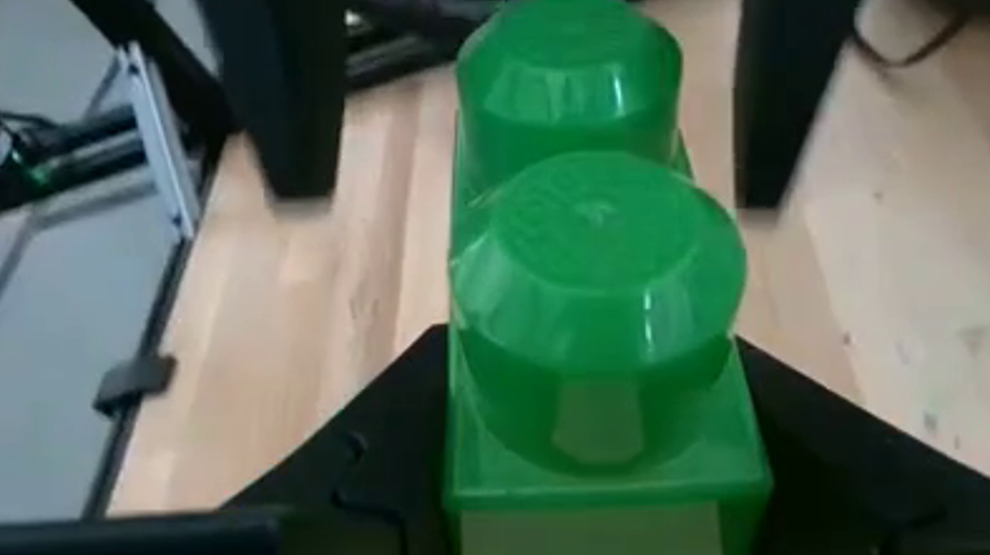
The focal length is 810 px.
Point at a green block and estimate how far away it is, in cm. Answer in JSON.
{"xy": [609, 480], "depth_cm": 7.4}
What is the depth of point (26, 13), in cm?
331.2
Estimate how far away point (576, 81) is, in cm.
8.7
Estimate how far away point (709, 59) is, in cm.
51.3
